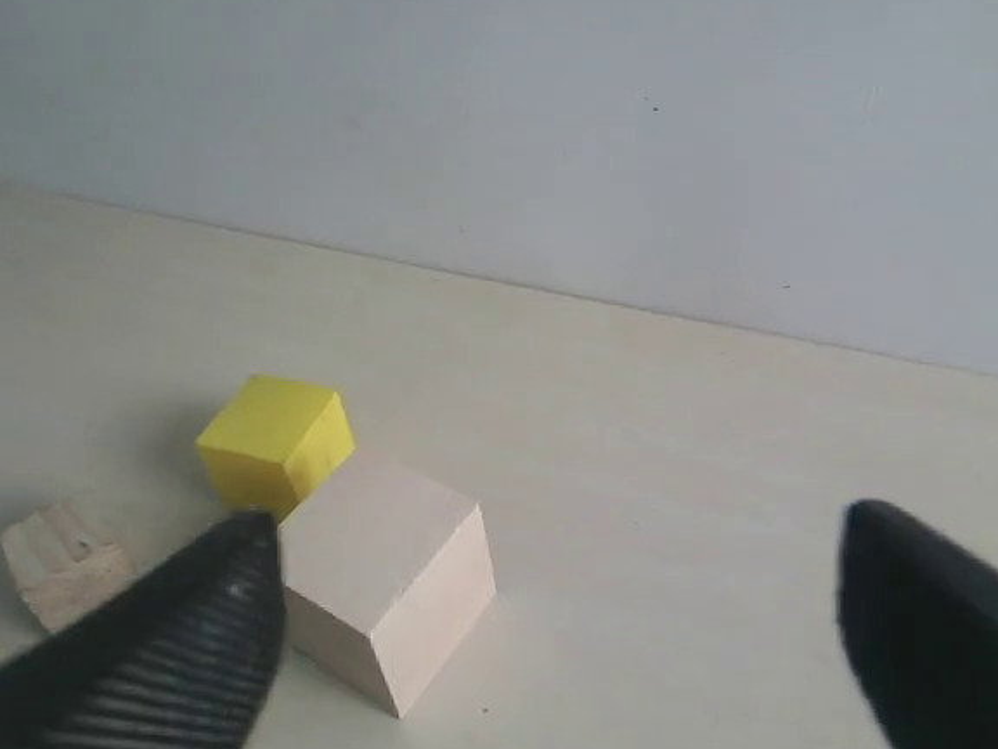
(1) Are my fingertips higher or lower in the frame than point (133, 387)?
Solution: lower
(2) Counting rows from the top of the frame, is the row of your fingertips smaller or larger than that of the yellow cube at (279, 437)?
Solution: larger
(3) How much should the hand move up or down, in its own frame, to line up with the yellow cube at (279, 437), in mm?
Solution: down 152 mm
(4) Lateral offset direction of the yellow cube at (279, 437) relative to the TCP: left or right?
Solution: left
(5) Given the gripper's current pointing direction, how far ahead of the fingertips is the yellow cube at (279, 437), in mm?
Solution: 331 mm
